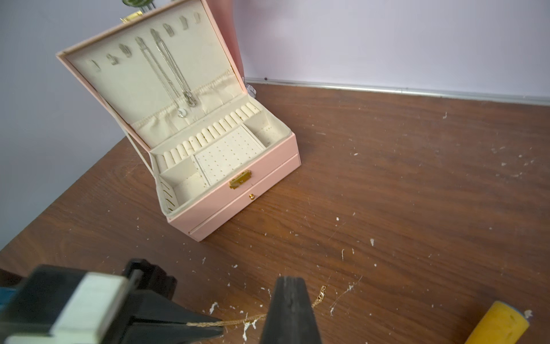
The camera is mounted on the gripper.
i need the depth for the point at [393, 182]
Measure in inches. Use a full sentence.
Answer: Along the camera's viewing axis, the point at [393, 182] is 13.5 in out.
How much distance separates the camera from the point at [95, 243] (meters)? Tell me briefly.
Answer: The point at [95, 243] is at a depth of 0.384 m.
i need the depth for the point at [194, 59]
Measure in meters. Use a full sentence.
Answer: The camera is separated from the point at [194, 59] by 0.371 m.
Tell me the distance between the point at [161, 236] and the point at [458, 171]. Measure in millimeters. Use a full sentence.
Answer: In the real scene, the point at [161, 236] and the point at [458, 171] are separated by 550 mm, point to point.
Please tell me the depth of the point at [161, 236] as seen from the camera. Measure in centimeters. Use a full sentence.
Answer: From the lens, the point at [161, 236] is about 36.5 cm away.
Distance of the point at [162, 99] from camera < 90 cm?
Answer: Yes
